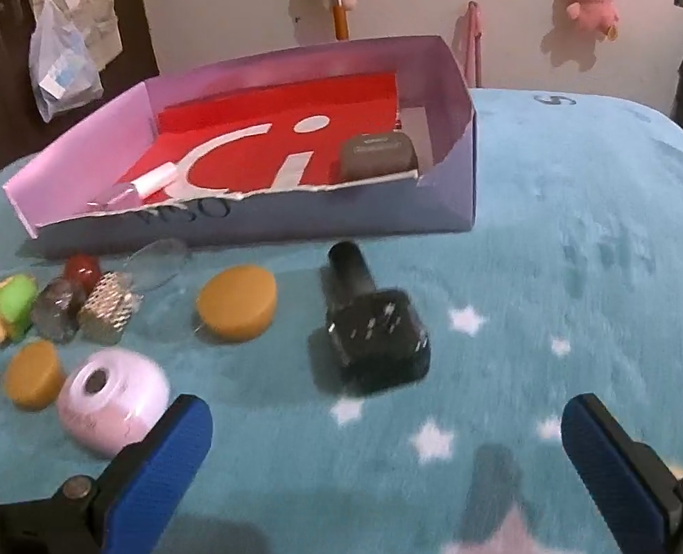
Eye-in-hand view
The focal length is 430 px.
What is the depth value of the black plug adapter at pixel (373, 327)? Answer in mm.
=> I'd estimate 153 millimeters.
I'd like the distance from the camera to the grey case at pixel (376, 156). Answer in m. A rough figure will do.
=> 0.25 meters, roughly.
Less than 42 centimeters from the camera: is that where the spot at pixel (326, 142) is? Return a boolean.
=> true
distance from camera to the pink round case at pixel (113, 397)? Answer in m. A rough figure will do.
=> 0.14 meters from the camera.
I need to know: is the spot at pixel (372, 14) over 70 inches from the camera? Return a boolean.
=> false
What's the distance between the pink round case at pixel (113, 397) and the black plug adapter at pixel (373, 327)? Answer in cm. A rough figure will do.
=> Roughly 10 centimeters.
